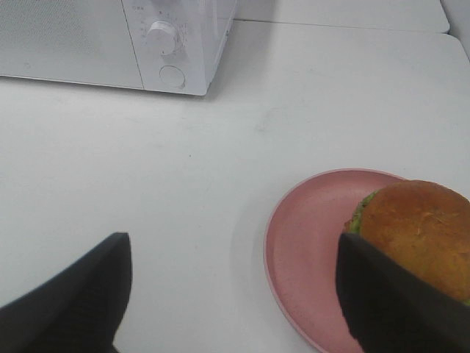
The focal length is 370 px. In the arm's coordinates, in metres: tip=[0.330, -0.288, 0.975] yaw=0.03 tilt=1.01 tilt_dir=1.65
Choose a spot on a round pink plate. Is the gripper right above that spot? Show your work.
Round pink plate: pixel (308, 235)
Spot straight below the gripper: below the picture
Error right in the picture ≈ 0.065 m
Error up in the picture ≈ 0.124 m
Picture right, in the arm's axes = (cos(yaw), sin(yaw)) = (cos(0.03), sin(0.03)) = (1.000, 0.030)
Picture up, in the arm's axes = (-sin(yaw), cos(yaw)) = (-0.030, 1.000)
Move = error right × picture right + error up × picture up = 0.065 × (1.000, 0.030) + 0.124 × (-0.030, 1.000) = (0.061, 0.126) m
Target = tip + move = (0.330, -0.288) + (0.061, 0.126) = (0.391, -0.162) m
Distance to move = √(0.061² + 0.126²) = 0.140 m
Lined up (within 0.02 m)? 0.140 ≥ 0.02, so no
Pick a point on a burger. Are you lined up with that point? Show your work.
Burger: pixel (418, 228)
Spot straight below the gripper: below the picture
Error right in the picture ≈ 0.135 m
Error up in the picture ≈ 0.084 m
Picture right, in the arm's axes = (cos(yaw), sin(yaw)) = (cos(0.03), sin(0.03)) = (1.000, 0.030)
Picture up, in the arm's axes = (-sin(yaw), cos(yaw)) = (-0.030, 1.000)
Move = error right × picture right + error up × picture up = 0.135 × (1.000, 0.030) + 0.084 × (-0.030, 1.000) = (0.132, 0.088) m
Target = tip + move = (0.330, -0.288) + (0.132, 0.088) = (0.462, -0.200) m
Distance to move = √(0.132² + 0.088²) = 0.159 m
Lined up (within 0.02 m)? 0.159 ≥ 0.02, so no
